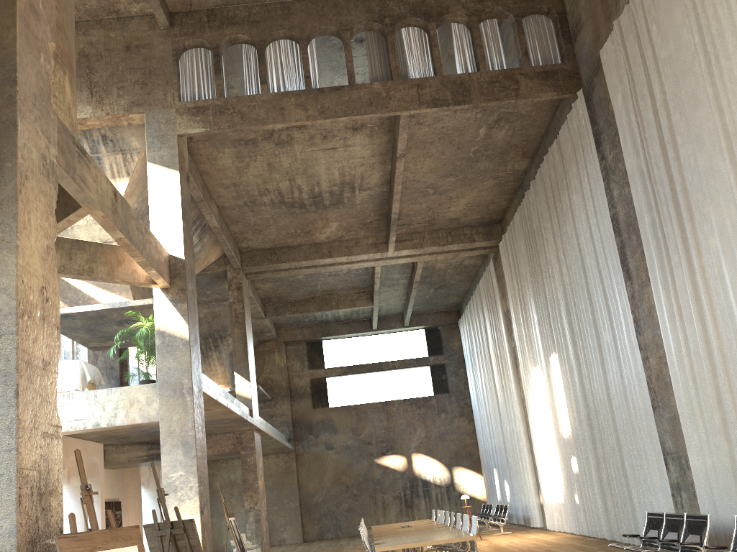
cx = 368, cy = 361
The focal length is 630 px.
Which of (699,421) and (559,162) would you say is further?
(559,162)

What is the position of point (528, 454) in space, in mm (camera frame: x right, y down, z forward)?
(4867, 2836, 19223)

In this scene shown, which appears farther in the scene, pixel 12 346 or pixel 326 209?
pixel 326 209

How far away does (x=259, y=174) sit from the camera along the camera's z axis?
15.1 meters

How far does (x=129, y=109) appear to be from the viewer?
12.3m

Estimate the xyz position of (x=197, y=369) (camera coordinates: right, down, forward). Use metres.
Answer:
(-3.16, 0.14, 11.67)

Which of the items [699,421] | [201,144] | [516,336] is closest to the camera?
[699,421]

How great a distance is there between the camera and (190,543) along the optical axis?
5.96 m

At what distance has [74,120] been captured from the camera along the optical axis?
8.30m

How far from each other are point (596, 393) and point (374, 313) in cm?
1366

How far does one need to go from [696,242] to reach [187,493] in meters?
8.82

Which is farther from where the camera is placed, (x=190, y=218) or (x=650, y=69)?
(x=190, y=218)

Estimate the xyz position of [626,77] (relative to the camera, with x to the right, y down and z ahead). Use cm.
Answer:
(416, -459, 1021)

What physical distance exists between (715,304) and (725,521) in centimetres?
305

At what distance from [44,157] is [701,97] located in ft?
26.0

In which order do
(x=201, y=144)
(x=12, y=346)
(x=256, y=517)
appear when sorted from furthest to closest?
(x=256, y=517)
(x=201, y=144)
(x=12, y=346)

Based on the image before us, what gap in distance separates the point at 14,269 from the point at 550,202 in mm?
12460

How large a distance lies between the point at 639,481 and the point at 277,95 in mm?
10037

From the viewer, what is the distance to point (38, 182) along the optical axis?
16.0ft

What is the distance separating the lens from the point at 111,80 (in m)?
12.5

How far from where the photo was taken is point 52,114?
5262mm

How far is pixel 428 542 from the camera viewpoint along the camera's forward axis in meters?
9.87

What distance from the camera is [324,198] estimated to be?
16.7 metres
